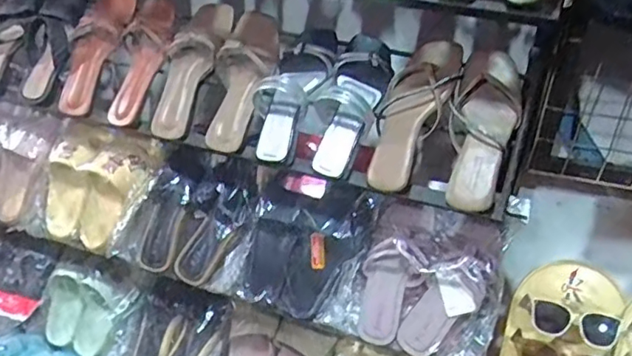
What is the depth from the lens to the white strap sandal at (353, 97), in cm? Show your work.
Edge pixels: (377, 38), (314, 171)
True size across the line of sight ≈ 21.6 cm
Size in the image = sqrt((377 - 314)^2 + (171 - 38)^2) = 147 px
Focal length ≈ 570 px
Distance from the camera = focal length * true size / size in the image = 570 * 21.6 / 147 = 83.8 cm
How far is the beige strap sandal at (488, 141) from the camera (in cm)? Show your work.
Edge pixels: (499, 51), (469, 212)
True size across the line of sight ≈ 22.9 cm
Size in the image = sqrt((499 - 469)^2 + (212 - 51)^2) = 164 px
Distance from the camera = focal length * true size / size in the image = 570 * 22.9 / 164 = 79.6 cm
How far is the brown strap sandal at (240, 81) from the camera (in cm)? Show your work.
Edge pixels: (266, 14), (208, 147)
True size across the line of sight ≈ 23.3 cm
Size in the image = sqrt((266 - 208)^2 + (147 - 14)^2) = 145 px
Distance from the camera = focal length * true size / size in the image = 570 * 23.3 / 145 = 91.6 cm
